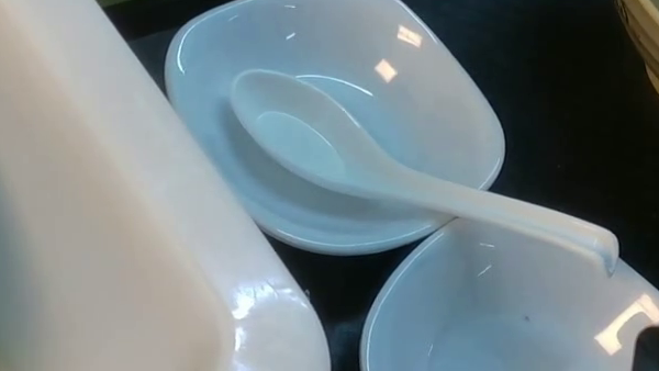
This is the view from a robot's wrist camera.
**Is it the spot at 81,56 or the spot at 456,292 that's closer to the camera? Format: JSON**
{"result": "spot at 81,56"}

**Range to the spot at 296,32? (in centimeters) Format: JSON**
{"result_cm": 42.3}

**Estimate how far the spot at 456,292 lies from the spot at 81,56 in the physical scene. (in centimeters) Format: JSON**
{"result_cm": 18.7}

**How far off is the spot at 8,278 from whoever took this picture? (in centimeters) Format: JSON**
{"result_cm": 31.0}

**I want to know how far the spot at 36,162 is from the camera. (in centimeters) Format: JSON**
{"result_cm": 25.7}

